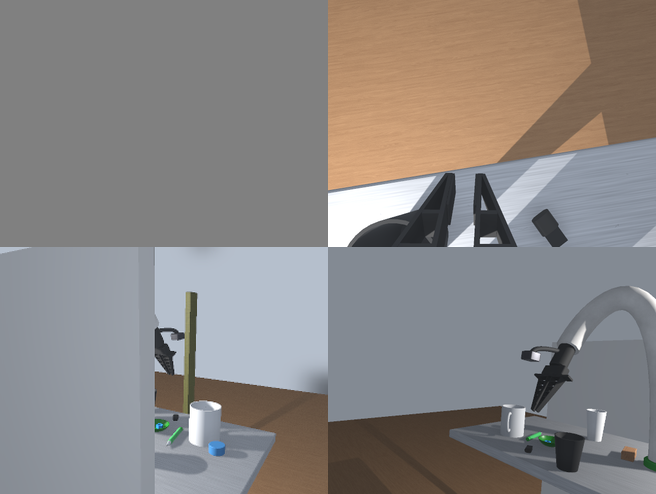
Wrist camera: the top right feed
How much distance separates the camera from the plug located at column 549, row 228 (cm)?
It's about 24.9 centimeters away.
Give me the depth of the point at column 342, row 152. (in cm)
119.0 centimeters from the camera.
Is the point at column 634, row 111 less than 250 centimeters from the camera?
Yes
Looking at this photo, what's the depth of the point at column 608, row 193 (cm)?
Depth: 26.6 centimeters.
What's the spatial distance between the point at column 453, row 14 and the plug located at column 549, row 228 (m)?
They're about 1.257 meters apart.
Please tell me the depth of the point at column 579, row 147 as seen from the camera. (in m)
I'd say 1.187 meters.
